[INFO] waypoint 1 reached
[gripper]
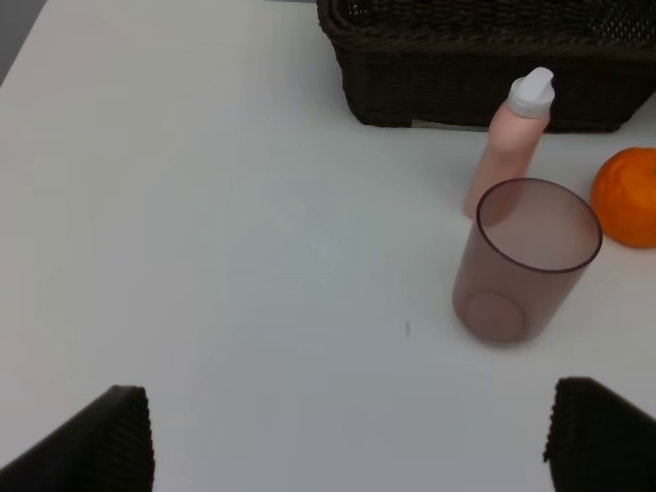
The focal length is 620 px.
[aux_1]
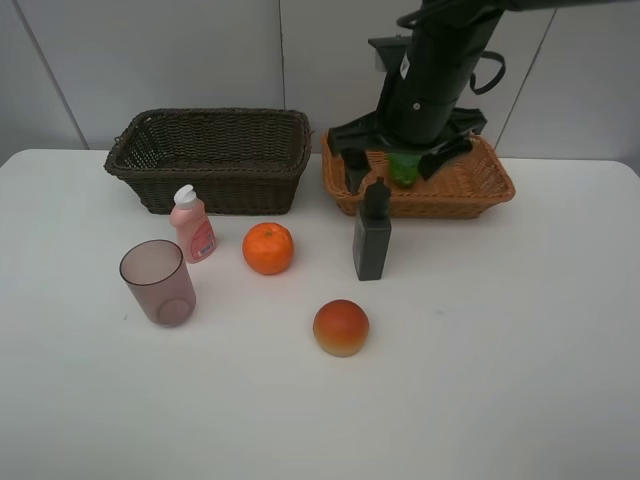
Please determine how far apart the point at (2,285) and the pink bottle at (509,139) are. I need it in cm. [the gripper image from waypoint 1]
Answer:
34.9
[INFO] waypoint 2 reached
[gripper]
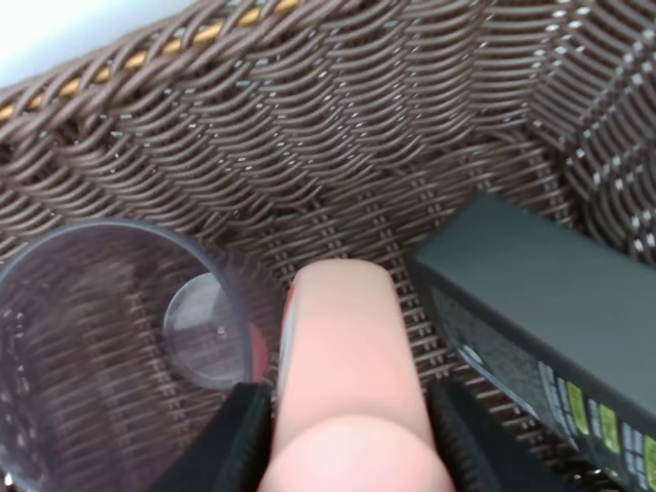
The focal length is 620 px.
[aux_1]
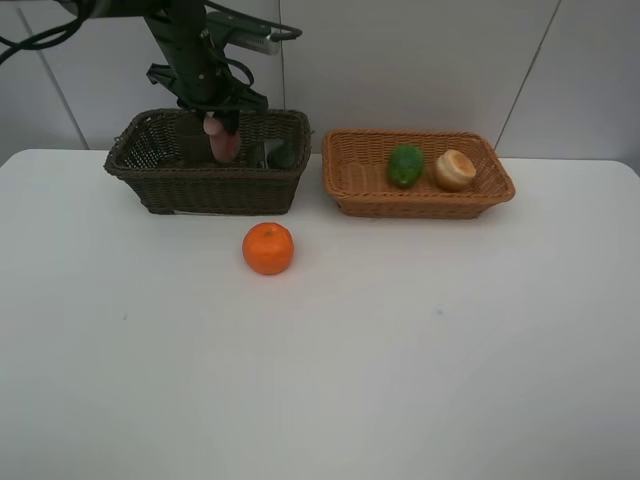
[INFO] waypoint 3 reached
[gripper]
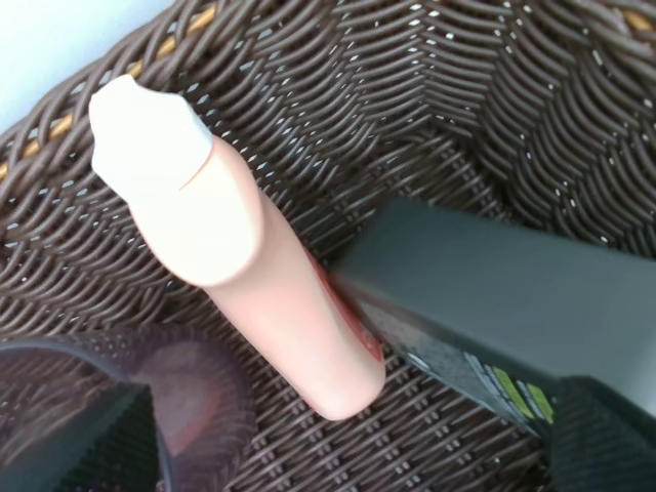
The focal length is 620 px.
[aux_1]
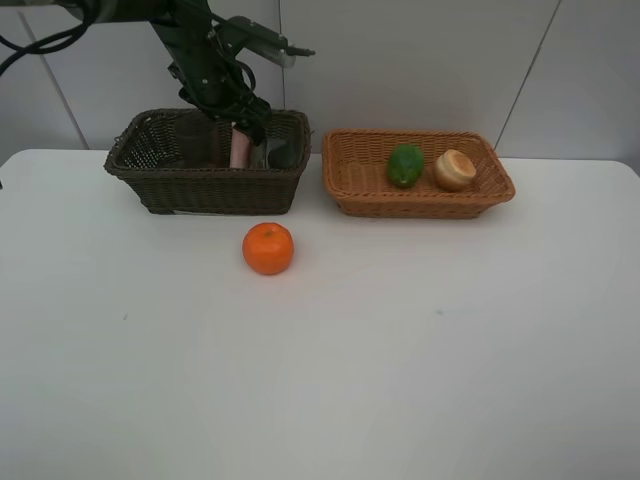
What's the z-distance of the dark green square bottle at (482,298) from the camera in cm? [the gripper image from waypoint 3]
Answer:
15.0
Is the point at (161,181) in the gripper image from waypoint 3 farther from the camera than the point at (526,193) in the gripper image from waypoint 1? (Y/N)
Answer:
N
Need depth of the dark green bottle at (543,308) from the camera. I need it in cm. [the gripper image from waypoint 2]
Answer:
15.8
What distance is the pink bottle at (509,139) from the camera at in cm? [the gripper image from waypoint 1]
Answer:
40.9
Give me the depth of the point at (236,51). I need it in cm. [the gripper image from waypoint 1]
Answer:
57.4
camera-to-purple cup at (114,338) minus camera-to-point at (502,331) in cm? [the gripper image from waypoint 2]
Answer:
6.8
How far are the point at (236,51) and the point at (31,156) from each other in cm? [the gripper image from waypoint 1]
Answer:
20.2
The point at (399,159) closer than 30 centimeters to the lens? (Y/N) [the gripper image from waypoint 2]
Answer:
Y
